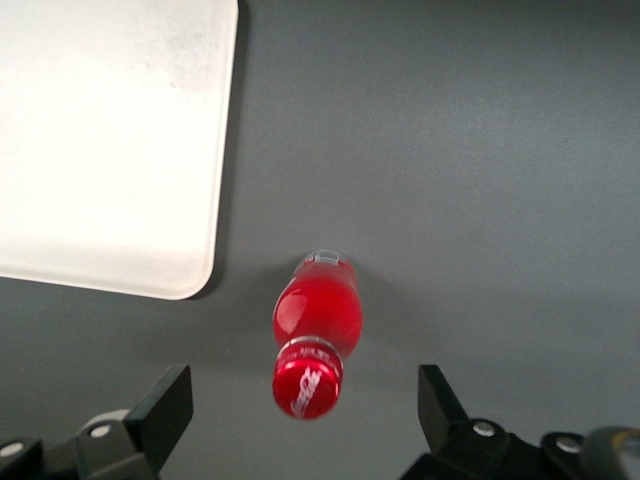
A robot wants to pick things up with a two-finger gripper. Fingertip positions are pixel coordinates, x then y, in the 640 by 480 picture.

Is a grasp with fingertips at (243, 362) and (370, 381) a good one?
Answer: Yes

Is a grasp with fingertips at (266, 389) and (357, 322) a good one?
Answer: Yes

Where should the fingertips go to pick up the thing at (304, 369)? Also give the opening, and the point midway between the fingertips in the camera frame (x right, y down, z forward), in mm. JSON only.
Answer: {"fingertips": [[256, 348], [362, 359]], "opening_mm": 48, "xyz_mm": [-7, 51, 174]}

